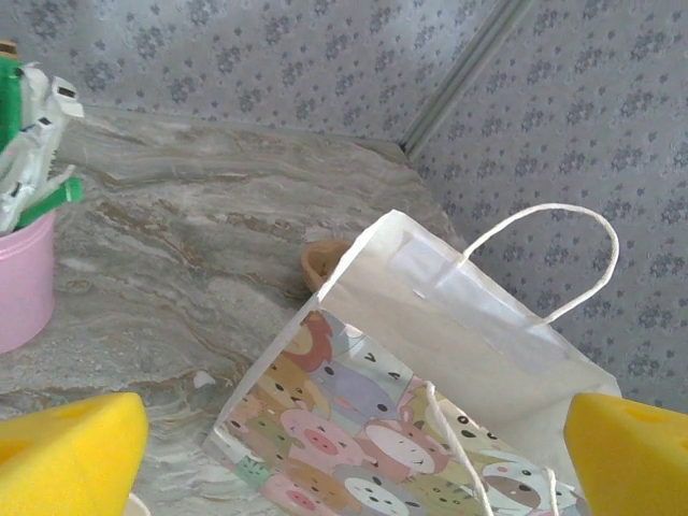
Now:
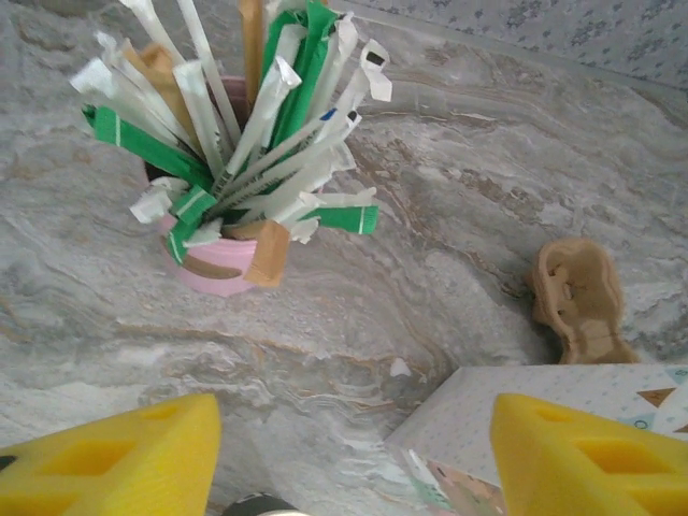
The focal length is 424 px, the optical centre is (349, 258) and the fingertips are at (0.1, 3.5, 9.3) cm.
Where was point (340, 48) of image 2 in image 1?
[32, 86]
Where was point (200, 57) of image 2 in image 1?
out of view
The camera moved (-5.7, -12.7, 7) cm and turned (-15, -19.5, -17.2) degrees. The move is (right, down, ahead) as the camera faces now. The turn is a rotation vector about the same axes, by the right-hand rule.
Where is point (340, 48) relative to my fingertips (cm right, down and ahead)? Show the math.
Same point in image 1: (32, 86)
Lens distortion: small
Without the rotation = (32, 86) rotated by (15, 19.5, 17.2) degrees = (260, -89)
Parallax in y = -89 - 48 = -137 px
Pixels from centre = -89 - 258 = -347 px
Depth = (focal length * move down - pixels from centre * move ahead) / parallax = (424 * (-12.7) - (-347) * 7) / (-137) = (-5384.8 - (-2429)) / (-137) = -2955.8 / (-137) = 21.6 cm
Right of the camera = (x - centre x) * depth / focal length = (340 - 349) * 21.6 / 424 = -0.5 cm
Down from the camera = (y - centre y) * depth / focal length = (48 - 258) * 21.6 / 424 = -10.7 cm
From the fingertips = (right, down, depth) - fingertips = (-0.5, -10.7, 21.6) - (0.1, 3.5, 9.3) = (-0.6, -14.2, 12.3) cm
Between the fingers? no
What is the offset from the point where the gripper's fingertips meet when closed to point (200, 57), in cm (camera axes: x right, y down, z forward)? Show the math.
Same point in image 1: out of view, so can't triangulate
Depth: about 22.8 cm
Right of the camera: about -8.1 cm
Down from the camera: about -11.0 cm
From the fingertips = (right, down, depth) - fingertips = (-8.1, -11.0, 22.8) - (0.1, 3.5, 9.3) = (-8.2, -14.5, 13.5) cm
Between the fingers? no
